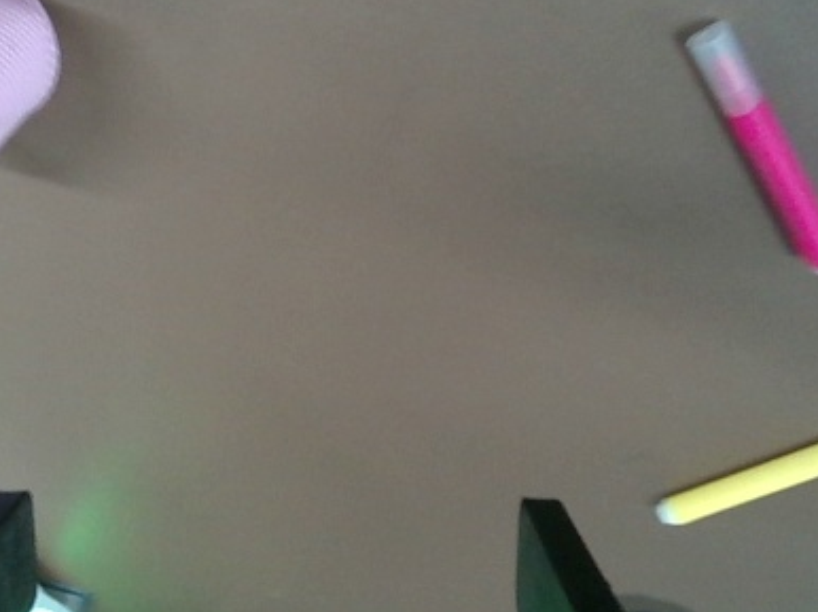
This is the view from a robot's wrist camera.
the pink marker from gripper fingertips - 26.6 centimetres
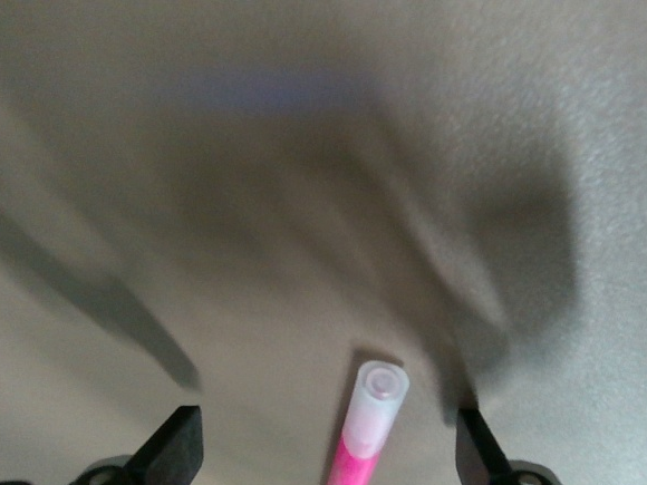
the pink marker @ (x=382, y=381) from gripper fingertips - 5.1 centimetres
